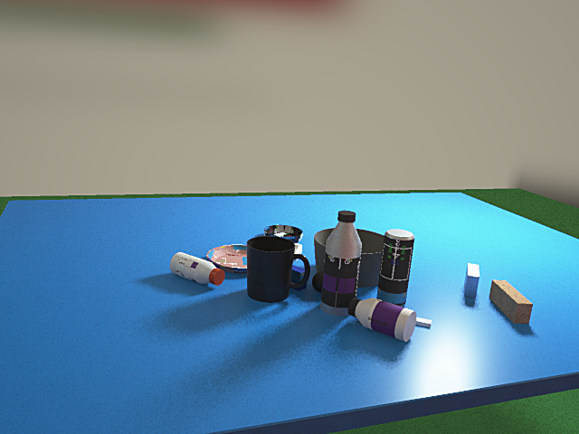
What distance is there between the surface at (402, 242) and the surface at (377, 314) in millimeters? 144 mm
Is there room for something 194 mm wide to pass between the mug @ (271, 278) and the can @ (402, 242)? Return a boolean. false
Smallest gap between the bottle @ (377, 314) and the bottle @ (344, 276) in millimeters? 11 mm
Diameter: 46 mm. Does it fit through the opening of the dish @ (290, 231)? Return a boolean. true
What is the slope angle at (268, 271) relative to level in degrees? 87 deg
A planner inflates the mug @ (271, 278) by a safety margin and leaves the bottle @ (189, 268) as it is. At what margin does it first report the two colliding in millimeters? 45 mm
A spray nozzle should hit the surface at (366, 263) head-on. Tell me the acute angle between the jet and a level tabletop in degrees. 7 deg
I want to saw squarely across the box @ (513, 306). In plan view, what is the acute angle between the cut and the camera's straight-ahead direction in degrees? 86 deg
